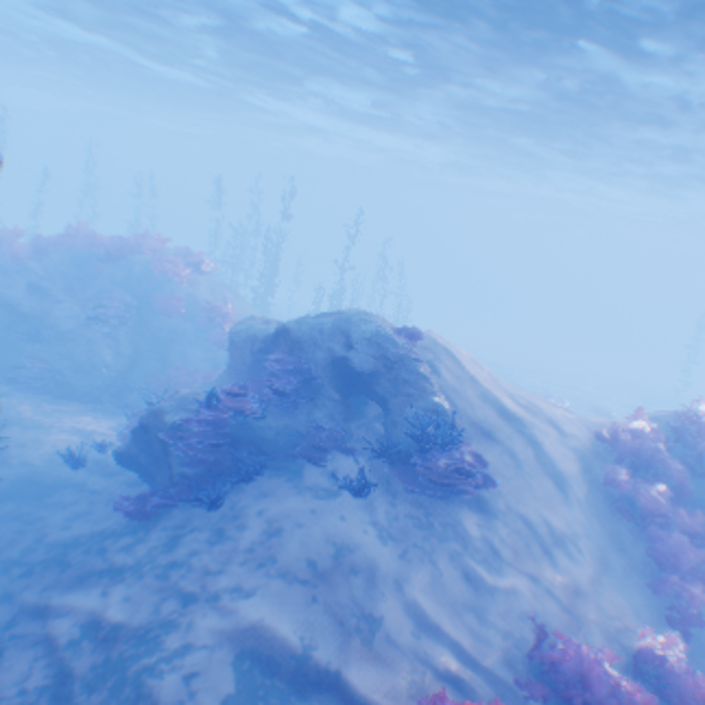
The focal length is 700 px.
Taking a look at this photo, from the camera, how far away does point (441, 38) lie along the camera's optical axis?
22.3 meters

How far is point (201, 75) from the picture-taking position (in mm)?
38145

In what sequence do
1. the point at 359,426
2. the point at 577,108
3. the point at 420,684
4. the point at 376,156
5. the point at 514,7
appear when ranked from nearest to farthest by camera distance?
the point at 420,684
the point at 359,426
the point at 514,7
the point at 577,108
the point at 376,156

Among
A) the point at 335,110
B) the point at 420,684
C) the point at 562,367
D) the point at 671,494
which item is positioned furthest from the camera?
the point at 562,367

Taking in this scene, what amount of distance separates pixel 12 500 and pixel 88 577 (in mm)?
3798

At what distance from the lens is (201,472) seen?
11.3m

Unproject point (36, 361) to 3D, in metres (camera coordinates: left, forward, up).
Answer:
(8.72, 19.64, -0.27)

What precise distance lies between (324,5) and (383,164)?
40357 mm

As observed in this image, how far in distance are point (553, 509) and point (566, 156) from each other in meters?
30.0

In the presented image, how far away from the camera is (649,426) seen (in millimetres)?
14402

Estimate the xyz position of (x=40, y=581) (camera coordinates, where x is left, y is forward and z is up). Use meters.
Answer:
(4.45, 10.05, -3.29)

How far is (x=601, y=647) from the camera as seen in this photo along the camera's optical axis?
9498 millimetres

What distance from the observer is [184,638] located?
28.2 feet

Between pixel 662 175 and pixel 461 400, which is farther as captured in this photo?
pixel 662 175

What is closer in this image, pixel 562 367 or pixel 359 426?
pixel 359 426

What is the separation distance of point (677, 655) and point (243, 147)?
2803 inches

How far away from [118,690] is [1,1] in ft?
107

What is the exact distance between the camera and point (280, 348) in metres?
13.6

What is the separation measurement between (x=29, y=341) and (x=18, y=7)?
19368mm

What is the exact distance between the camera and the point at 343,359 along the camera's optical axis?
1254 cm

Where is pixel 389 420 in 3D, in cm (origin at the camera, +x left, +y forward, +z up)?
(-66, 1208, -119)

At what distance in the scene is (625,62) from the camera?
20.6 meters
